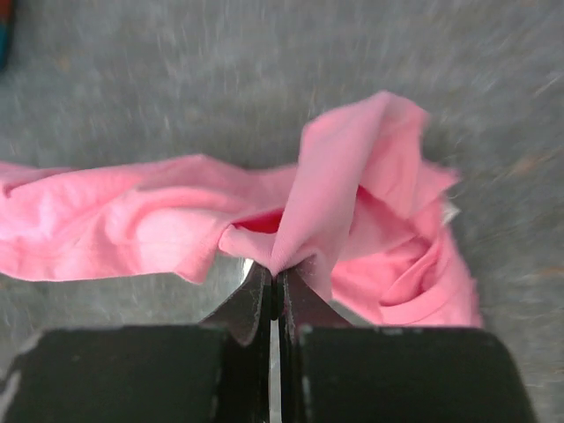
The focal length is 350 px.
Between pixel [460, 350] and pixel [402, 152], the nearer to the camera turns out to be pixel [460, 350].
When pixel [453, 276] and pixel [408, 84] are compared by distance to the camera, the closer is pixel [453, 276].
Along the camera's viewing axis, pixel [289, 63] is 39.1 cm out.
